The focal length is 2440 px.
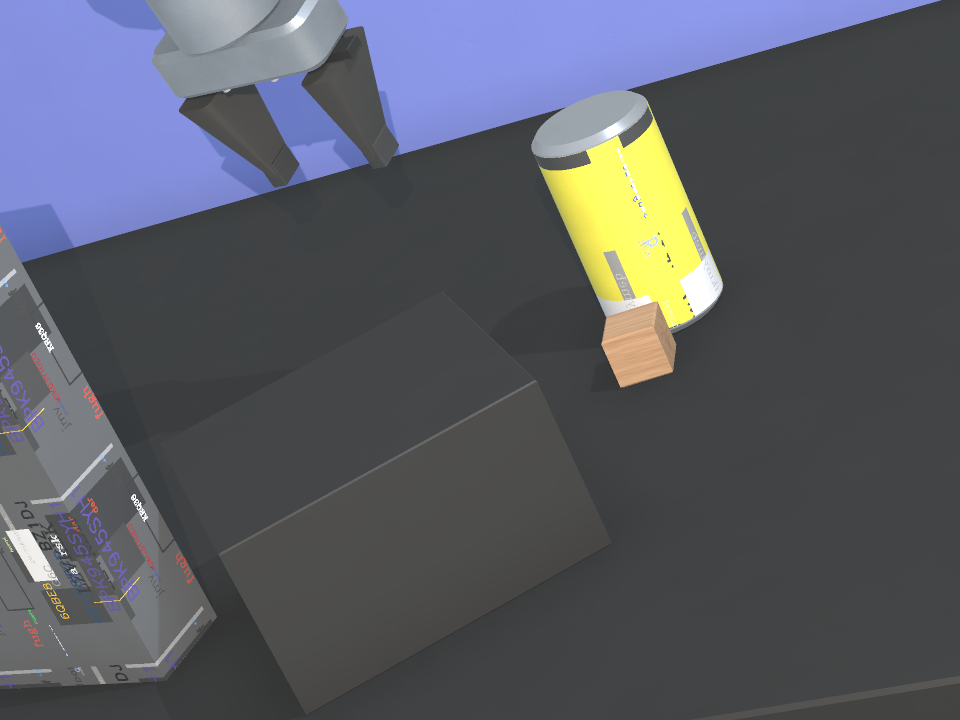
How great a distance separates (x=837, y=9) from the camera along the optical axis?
5.235 feet

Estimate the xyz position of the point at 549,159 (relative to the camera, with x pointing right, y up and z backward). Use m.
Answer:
(0.036, 0.105, -1.276)

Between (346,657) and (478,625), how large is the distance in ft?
0.207

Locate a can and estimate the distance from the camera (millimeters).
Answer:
(627,208), 1277 millimeters

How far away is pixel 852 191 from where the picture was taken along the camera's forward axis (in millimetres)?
1376

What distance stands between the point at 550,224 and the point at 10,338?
0.460 meters

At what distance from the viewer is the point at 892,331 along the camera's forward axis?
1214 mm

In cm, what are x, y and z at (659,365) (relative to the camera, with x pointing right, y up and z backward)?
(9.3, -0.3, -127.0)

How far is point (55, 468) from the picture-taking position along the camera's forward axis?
1.161 m

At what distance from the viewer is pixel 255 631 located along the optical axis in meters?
1.215

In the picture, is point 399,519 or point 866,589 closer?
point 866,589

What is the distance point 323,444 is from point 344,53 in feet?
0.782

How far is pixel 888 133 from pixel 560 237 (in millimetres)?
209

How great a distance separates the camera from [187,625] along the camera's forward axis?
1224 mm

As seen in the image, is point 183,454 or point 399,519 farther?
point 183,454

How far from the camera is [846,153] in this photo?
142.4cm

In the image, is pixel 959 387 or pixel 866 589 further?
pixel 959 387

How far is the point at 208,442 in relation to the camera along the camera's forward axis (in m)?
1.198
